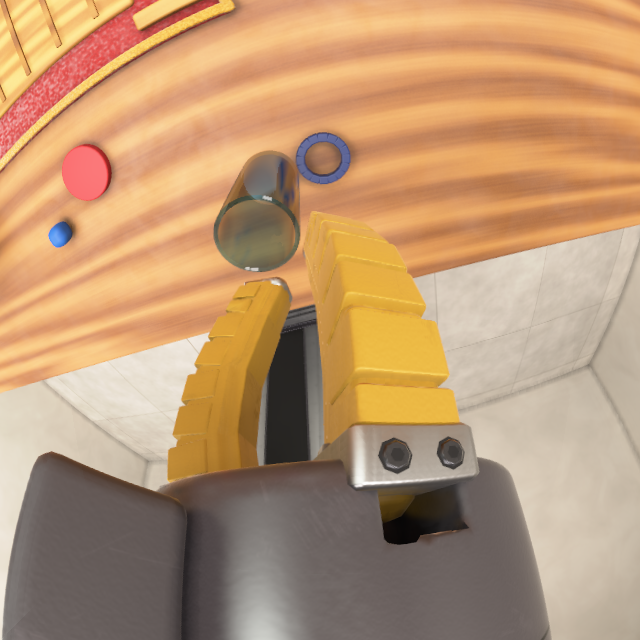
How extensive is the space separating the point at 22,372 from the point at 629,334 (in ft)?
9.272

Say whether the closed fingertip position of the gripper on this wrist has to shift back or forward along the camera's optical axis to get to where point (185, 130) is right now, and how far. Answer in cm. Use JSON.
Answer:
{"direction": "forward", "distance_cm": 9.3}

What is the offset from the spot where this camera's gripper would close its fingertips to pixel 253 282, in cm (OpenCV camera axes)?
(-2.6, 0.0, -0.1)

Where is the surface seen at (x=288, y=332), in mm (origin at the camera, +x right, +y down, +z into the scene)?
(-110, 44, 1128)

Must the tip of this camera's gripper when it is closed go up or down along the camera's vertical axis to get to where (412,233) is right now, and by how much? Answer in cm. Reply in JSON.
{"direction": "up", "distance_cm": 7.5}

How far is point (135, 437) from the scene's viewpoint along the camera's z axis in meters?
2.244

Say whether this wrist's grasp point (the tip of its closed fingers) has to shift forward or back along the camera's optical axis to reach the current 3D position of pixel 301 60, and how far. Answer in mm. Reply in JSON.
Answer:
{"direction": "forward", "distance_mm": 62}

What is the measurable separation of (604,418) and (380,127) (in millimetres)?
2643

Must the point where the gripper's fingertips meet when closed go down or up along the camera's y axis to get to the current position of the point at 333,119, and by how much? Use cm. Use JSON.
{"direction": "up", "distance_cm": 15.5}

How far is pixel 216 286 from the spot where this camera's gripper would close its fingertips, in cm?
24.3

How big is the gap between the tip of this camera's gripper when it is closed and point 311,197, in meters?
0.180

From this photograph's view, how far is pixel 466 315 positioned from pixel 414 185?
1387 mm

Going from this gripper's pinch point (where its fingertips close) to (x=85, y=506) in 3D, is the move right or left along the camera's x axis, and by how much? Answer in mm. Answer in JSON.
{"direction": "left", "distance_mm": 24}

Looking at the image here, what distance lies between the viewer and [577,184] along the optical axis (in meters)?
0.275

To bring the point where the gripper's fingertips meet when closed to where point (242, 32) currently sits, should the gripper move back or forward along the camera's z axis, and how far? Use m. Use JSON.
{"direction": "forward", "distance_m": 0.040}

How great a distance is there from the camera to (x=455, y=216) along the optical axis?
30.9cm

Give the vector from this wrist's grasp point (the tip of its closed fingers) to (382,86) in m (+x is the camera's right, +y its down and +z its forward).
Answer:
(0.056, -0.181, 0.080)

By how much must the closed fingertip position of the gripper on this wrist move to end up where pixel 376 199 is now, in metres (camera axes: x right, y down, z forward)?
(0.058, -0.100, 0.155)

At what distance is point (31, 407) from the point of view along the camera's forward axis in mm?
1537

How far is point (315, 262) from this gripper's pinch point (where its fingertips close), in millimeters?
50
